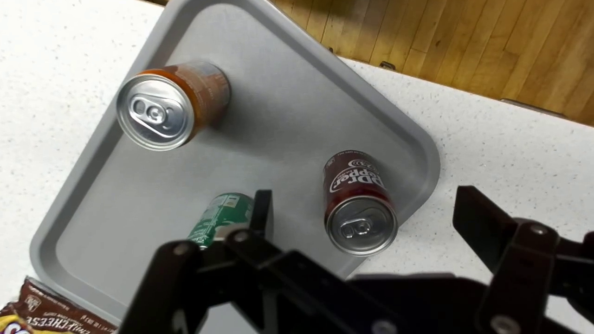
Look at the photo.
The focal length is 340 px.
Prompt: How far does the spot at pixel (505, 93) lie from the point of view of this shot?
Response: 117.2 centimetres

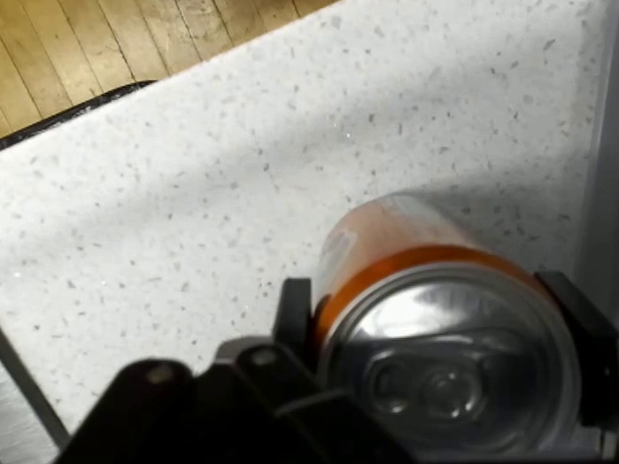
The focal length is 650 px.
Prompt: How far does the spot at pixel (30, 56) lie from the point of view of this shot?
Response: 108.8 centimetres

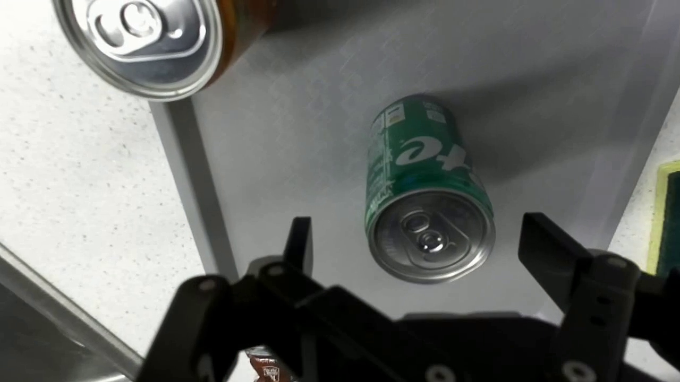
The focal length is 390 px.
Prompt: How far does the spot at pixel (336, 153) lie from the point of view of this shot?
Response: 26.7 centimetres

